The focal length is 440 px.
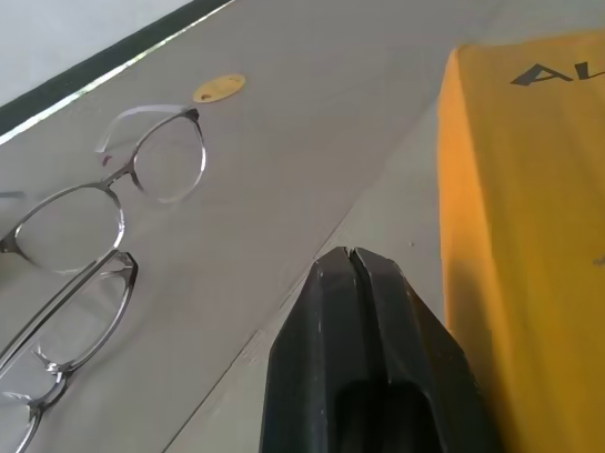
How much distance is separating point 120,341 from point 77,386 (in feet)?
0.076

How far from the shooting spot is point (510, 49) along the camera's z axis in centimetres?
14.2

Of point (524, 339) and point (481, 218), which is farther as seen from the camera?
point (481, 218)

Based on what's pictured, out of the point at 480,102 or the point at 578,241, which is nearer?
the point at 578,241

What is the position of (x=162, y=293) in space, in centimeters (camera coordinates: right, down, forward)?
(-6.4, 3.1, 20.2)

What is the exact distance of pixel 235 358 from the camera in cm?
16.8

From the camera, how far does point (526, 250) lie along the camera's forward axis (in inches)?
3.42

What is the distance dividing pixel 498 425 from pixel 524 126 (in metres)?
0.080

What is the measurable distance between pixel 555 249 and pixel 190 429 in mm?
129

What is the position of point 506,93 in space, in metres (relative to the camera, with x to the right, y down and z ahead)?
(0.058, -0.038, 0.123)

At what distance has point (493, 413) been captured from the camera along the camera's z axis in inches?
2.54

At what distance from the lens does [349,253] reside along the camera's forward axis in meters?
0.095

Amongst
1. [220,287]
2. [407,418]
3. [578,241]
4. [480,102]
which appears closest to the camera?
[407,418]

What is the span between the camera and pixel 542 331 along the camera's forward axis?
7.3 centimetres

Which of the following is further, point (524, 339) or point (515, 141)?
point (515, 141)

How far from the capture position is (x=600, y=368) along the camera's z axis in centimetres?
7.0

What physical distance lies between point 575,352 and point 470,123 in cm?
6.5

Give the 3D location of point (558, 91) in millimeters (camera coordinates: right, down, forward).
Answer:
(72, -38, 121)

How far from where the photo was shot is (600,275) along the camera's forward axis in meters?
0.083

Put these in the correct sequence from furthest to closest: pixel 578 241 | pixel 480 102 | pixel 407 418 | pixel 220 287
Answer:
pixel 220 287
pixel 480 102
pixel 578 241
pixel 407 418

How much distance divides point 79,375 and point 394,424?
158mm

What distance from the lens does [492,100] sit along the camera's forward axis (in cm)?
12.1
